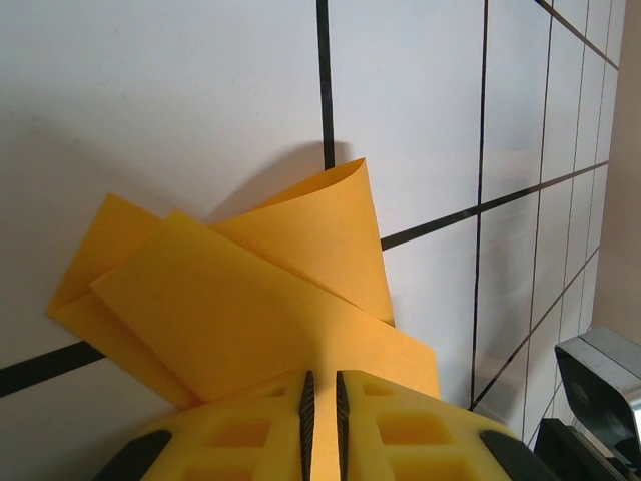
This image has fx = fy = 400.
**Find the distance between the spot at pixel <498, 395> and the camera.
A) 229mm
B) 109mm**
A) 229mm

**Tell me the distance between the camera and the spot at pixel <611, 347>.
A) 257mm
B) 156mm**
B) 156mm

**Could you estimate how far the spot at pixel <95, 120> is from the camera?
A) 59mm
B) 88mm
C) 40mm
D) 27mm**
A) 59mm

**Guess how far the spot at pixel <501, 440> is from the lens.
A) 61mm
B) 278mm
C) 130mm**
A) 61mm

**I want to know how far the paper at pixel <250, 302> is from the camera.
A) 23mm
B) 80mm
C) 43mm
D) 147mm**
B) 80mm

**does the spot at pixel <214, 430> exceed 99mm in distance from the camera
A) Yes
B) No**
B) No

